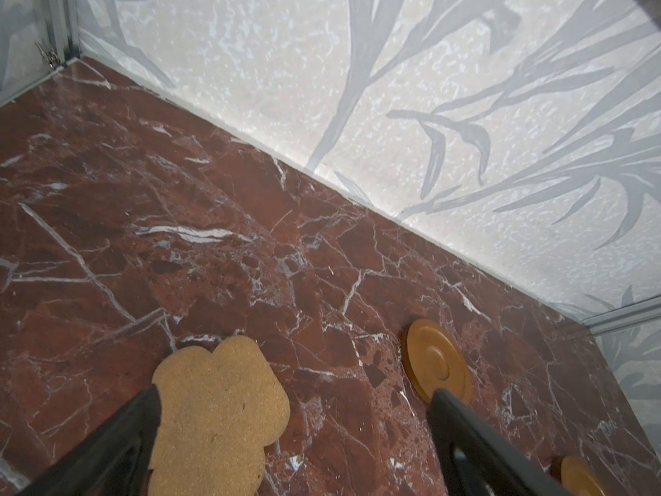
<question>need to line the fingers up with the brown coaster at (436, 367), which way, left or right? Return JSON.</question>
<answer>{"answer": "right"}</answer>
<question>By how much should the gripper move forward to bring its tips level with the tan cloud coaster at (224, 400) (inches)? A rough figure will do. Return JSON.</question>
<answer>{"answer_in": 4}</answer>
<question>lateral offset of the marble at (105, 236) from the gripper fingers (inches)? A rough figure will do. Return JSON. Positive means right.</question>
<answer>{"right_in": -7}</answer>
<question>Is the tan cloud coaster at (224, 400) left or right of the gripper, and by how much (inches)? A rough figure will do. Return JSON. Count right as positive.</question>
<answer>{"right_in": -2}</answer>
<question>How far must I push the gripper forward so the fingertips line up with the marble at (105, 236) (inches)? A rough figure will do. Return JSON.</question>
<answer>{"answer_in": 7}</answer>
